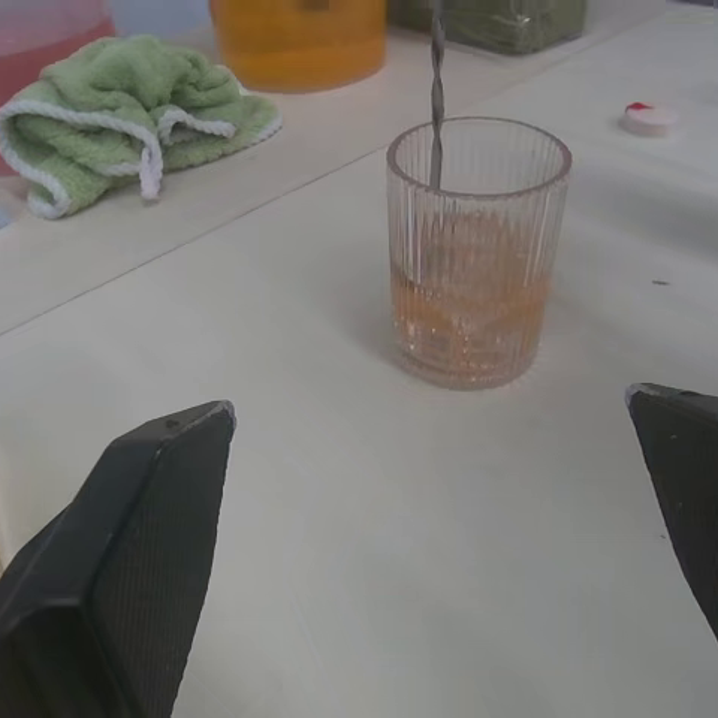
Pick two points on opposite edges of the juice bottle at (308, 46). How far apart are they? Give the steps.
Actual span ~ 14.9 cm
Edges: (219, 46), (383, 46)
Span in the image = 383 - 219 = 164 px
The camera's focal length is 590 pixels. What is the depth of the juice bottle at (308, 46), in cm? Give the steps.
Depth = focal length * actual span / span in the image = 590 * 14.9 / 164 = 53.6 cm
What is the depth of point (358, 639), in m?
0.181
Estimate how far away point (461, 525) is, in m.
0.209
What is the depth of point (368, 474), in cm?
22.7
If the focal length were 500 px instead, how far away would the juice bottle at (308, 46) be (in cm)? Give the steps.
Depth = focal length * actual span / span in the image = 500 * 14.9 / 164 = 45.4 cm
